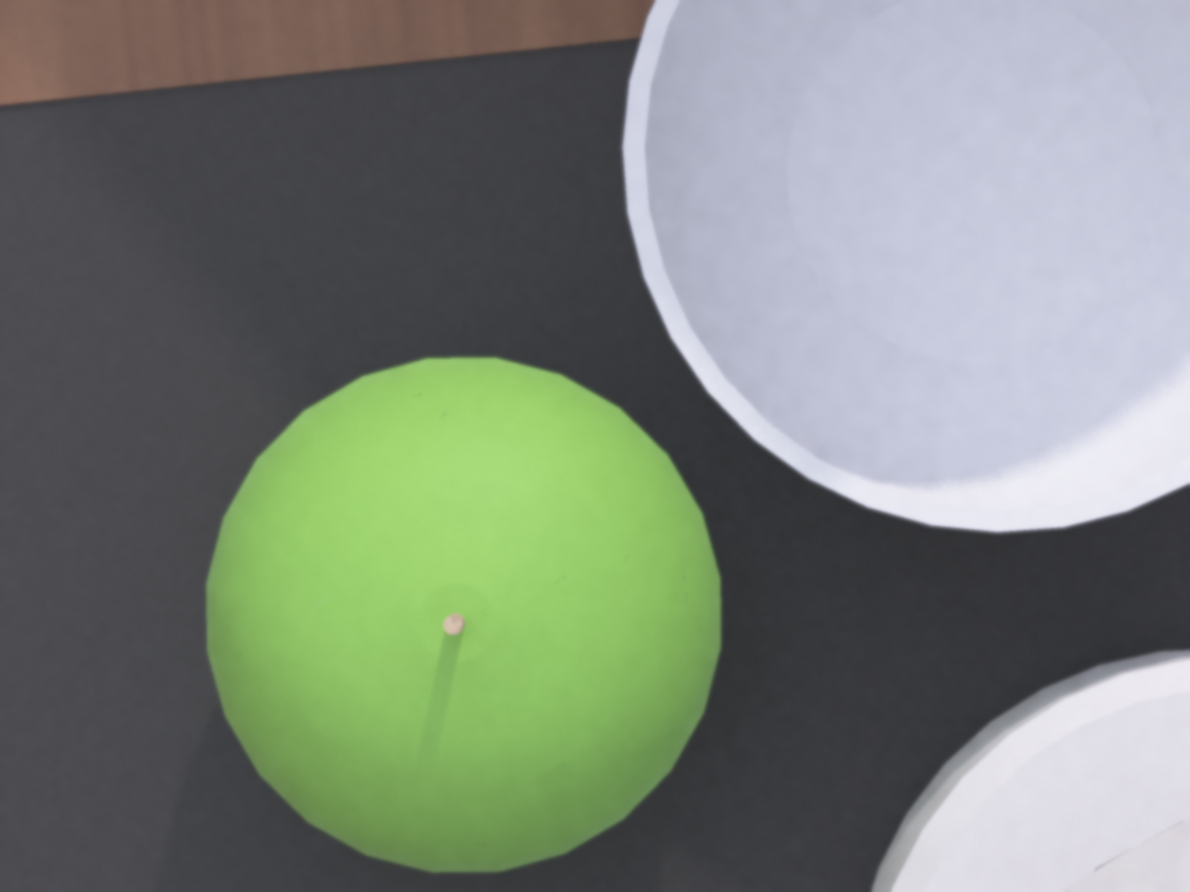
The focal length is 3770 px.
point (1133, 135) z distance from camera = 0.575 m
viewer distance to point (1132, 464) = 0.546 m
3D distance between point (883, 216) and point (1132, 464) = 0.059 m
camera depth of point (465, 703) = 0.512 m
